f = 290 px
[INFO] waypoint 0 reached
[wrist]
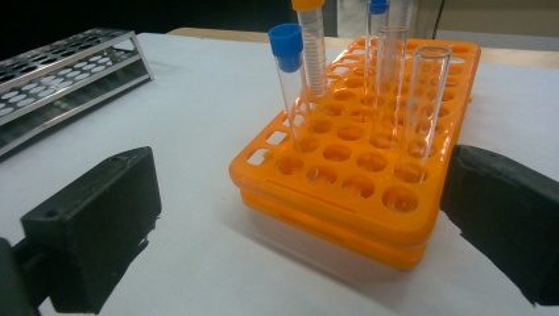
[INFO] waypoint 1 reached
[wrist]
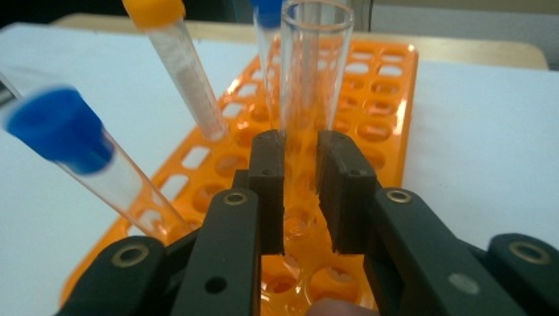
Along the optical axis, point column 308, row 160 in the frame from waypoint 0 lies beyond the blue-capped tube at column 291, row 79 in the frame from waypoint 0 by 30 millimeters.
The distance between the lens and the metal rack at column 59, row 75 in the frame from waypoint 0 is 357 millimeters.
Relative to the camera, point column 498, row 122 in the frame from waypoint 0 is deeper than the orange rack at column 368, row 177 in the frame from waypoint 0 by 96 millimeters.
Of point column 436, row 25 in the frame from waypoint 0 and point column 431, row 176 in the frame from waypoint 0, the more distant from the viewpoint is point column 436, row 25 in the frame from waypoint 0.
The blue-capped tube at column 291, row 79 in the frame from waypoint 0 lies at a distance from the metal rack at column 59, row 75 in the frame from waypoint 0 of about 353 millimeters.
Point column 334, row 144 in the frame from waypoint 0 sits 189 millimeters from the camera.
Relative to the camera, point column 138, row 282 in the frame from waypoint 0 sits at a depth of 187 millimeters.
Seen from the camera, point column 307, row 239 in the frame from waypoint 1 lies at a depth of 108 millimeters.
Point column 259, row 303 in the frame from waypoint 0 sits 166 millimeters from the camera.
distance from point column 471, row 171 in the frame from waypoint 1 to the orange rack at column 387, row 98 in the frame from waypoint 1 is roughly 81 millimeters
